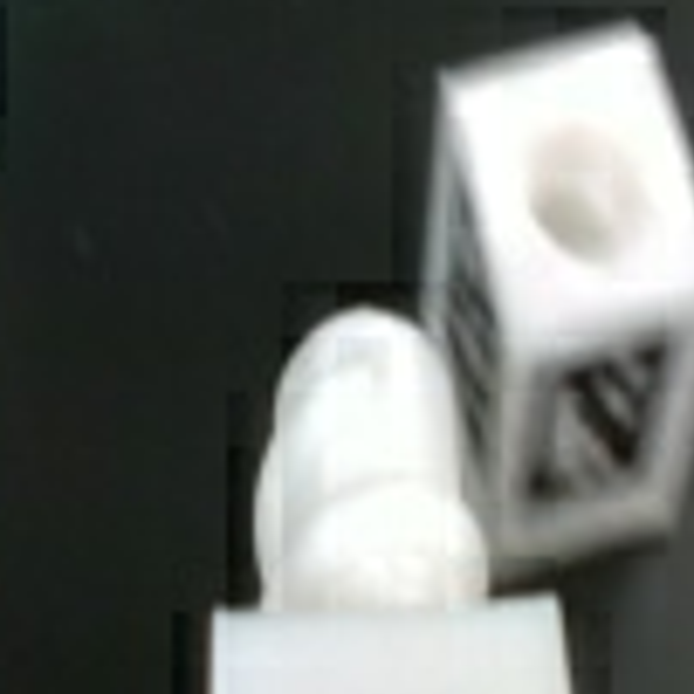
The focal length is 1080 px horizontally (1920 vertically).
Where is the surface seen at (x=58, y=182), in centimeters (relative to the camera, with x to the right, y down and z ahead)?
(-4.9, -1.6, 18.6)

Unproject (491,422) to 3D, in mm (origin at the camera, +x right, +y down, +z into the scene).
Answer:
(20, 6, 150)

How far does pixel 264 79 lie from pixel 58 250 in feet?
0.134

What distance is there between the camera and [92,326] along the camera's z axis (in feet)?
0.574

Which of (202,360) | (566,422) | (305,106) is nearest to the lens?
(566,422)

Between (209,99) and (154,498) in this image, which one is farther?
(209,99)

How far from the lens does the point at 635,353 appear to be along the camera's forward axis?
14.2cm

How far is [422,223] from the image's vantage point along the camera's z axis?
185 millimetres

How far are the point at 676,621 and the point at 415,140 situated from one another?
0.066 meters

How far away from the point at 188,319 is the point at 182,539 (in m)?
0.024

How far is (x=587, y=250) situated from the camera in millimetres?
153

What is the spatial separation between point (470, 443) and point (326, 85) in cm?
5.5

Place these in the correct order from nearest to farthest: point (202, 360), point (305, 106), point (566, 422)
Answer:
point (566, 422), point (202, 360), point (305, 106)

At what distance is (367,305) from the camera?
178 mm

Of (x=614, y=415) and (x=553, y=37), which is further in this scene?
(x=553, y=37)

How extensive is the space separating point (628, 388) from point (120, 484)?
7.5 cm

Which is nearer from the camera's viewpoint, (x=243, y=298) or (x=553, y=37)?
(x=243, y=298)

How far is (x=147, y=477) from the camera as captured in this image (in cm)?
16.4

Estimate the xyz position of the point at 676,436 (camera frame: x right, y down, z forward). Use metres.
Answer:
(0.047, 0.007, 0.153)

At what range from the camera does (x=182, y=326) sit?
0.575 feet

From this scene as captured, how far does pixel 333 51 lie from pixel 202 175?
0.029m

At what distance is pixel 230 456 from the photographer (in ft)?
0.544

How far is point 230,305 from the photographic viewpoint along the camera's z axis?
17.7 cm
